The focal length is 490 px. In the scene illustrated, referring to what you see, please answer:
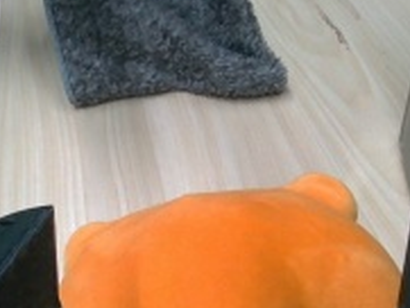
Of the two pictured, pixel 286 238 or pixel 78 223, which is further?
pixel 78 223

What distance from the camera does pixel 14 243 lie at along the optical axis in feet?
0.257

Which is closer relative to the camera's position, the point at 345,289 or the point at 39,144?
the point at 345,289

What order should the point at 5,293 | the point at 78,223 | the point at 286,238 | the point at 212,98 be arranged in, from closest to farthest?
the point at 5,293 → the point at 286,238 → the point at 78,223 → the point at 212,98

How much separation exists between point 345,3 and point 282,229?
0.326 meters

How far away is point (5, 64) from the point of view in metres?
0.375

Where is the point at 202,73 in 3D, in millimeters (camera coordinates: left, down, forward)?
(2, -52, 331)

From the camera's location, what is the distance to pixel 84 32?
1.081 ft

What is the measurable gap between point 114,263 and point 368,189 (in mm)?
180

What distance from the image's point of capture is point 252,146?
306mm

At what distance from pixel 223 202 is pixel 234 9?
23.1cm

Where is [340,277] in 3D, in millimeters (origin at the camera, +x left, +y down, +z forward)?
(-37, 34, 133)

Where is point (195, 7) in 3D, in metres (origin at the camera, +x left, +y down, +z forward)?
(0.007, -0.102, 0.358)

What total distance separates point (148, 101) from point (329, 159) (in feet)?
0.417

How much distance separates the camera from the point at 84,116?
1.081ft

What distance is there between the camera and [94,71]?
0.328 metres

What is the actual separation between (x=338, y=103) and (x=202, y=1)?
0.390 ft

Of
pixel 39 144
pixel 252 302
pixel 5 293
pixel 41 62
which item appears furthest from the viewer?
pixel 41 62

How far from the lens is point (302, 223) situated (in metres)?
0.149

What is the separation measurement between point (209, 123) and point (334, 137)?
7.8 cm

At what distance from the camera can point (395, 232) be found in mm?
258

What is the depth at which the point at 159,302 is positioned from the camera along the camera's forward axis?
0.407 ft

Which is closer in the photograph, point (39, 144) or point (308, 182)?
point (308, 182)
